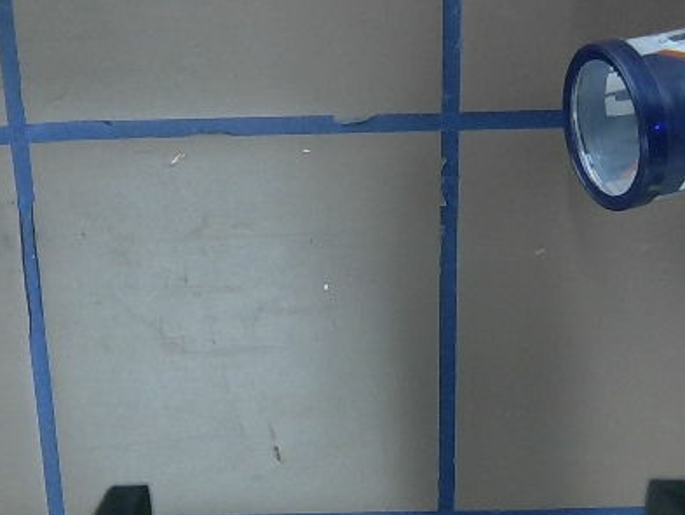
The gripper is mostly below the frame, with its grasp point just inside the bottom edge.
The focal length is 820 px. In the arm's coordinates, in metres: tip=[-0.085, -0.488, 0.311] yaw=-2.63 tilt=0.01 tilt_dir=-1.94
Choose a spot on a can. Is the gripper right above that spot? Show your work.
Can: at (659, 105)
Where the gripper would land: (366, 258)
Gap right in the image ≈ 0.115 m
Gap up in the image ≈ 0.079 m
Image right, in the arm's axes = (cos(yaw), sin(yaw)) = (cos(-2.63), sin(-2.63)) = (-0.872, -0.490)
Image up, in the arm's axes = (-sin(yaw), cos(yaw)) = (0.490, -0.872)
Move = gap right × image right + gap up × image up = 0.115 × (-0.872, -0.490) + 0.079 × (0.490, -0.872) = (-0.062, -0.125) m
Target = tip + move = (-0.085, -0.488) + (-0.062, -0.125) = (-0.147, -0.613) m
Length of the move = √((-0.062)² + (-0.125)²) = 0.140 m
Lined up (within 0.02 m)? 0.140 ≥ 0.02, so no
